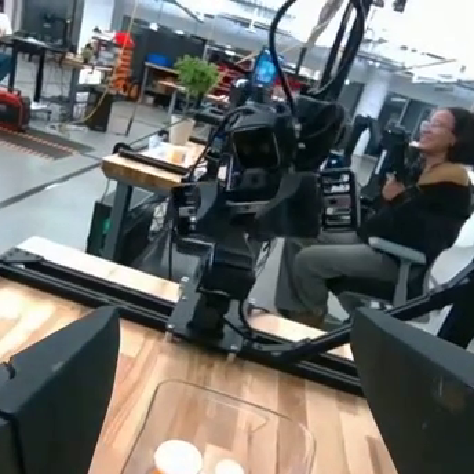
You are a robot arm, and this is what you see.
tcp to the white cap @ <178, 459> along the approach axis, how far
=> 23.5 centimeters ahead.
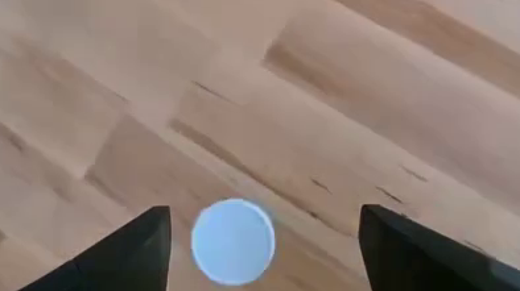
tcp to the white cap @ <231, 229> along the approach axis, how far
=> 1.7 centimeters ahead.
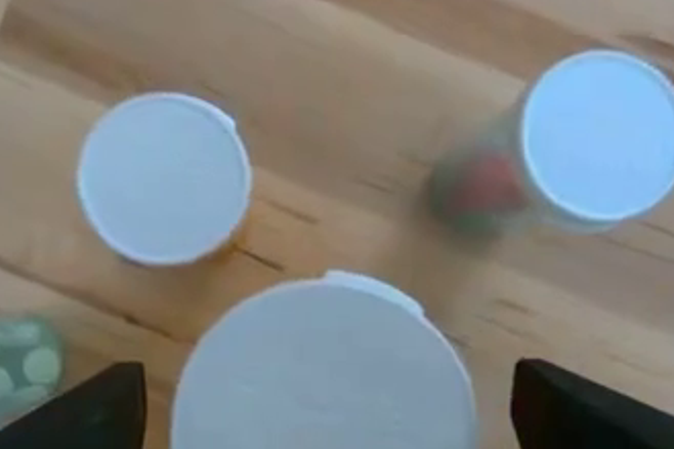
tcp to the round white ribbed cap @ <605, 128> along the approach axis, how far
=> 0.6 centimeters ahead.
